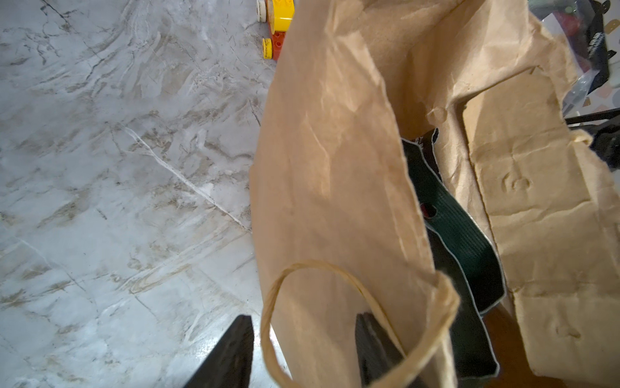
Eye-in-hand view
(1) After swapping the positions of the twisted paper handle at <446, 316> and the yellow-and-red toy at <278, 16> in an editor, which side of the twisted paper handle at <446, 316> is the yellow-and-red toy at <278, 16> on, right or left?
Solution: right
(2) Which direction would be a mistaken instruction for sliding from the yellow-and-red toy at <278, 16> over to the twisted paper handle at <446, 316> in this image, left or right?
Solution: left
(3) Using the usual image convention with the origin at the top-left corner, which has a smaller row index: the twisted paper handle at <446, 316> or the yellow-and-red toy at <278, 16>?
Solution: the yellow-and-red toy
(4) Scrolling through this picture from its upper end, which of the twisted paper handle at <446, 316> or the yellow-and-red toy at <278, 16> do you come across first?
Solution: the yellow-and-red toy
